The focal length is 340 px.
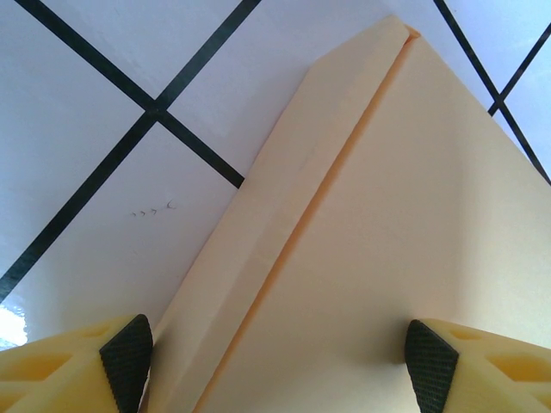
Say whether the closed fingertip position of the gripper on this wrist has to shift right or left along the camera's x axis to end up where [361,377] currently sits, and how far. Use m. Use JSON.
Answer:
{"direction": "right", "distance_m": 0.021}

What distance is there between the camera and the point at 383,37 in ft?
0.25

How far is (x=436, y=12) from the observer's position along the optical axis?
0.13 m

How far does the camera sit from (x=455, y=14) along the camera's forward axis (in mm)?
130

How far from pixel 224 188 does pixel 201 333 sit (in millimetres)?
48

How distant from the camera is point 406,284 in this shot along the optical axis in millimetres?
90

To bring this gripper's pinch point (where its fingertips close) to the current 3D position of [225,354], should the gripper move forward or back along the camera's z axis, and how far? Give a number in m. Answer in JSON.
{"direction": "back", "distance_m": 0.022}

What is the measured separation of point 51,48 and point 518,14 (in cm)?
17.4

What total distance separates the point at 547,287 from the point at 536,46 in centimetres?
10.7

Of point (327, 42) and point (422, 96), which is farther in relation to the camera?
point (327, 42)

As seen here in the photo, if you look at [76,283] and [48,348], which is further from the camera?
[76,283]

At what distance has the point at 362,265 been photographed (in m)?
0.08

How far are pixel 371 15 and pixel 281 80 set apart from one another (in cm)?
4.1

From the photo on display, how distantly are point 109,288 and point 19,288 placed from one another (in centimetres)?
2.2

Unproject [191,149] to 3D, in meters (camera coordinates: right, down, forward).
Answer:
(-0.024, -0.018, 0.101)

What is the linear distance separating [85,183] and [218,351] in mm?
58

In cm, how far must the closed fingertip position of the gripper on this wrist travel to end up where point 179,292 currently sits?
3.2

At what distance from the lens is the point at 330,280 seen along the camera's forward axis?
80 millimetres

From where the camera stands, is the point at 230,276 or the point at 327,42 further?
the point at 327,42

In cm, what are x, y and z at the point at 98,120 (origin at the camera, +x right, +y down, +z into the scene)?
(-4.7, -2.3, 9.1)

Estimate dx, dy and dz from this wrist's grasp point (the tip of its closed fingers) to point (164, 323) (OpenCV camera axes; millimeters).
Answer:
(-34, -1, 5)

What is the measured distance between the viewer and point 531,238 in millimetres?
109

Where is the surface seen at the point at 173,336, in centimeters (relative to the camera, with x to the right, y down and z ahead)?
(-2.5, 3.3, 8.6)

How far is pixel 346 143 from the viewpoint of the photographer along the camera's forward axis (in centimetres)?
7.8

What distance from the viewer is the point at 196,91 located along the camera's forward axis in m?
0.10
